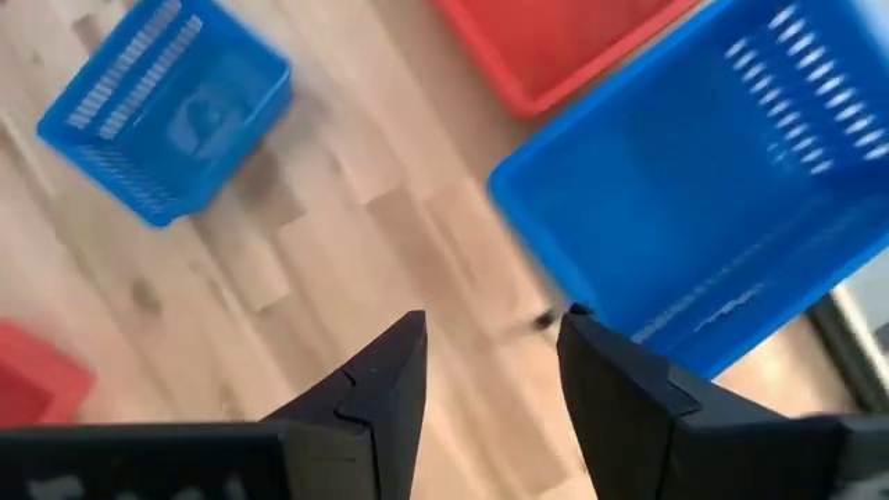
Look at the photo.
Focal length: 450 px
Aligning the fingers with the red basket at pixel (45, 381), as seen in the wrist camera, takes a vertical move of 0.144m down.
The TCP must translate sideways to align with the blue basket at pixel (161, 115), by 0.248m to the left.
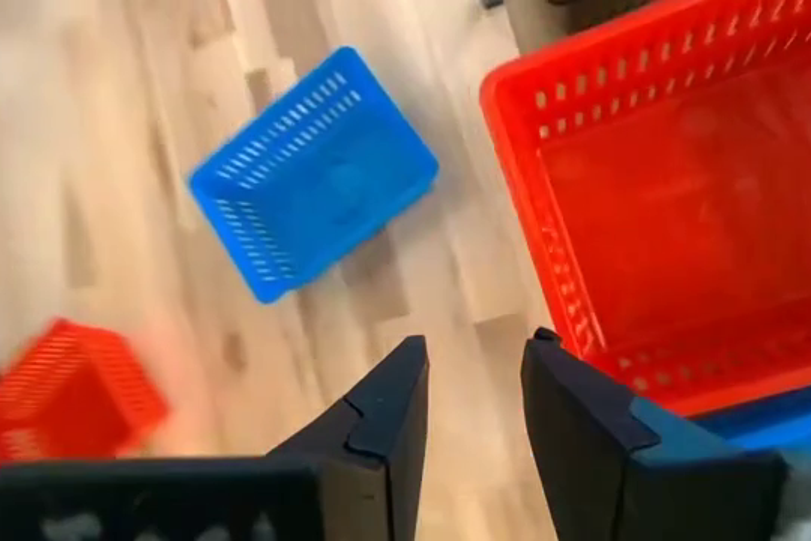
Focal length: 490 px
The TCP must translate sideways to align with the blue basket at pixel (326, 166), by 0.092m to the left.
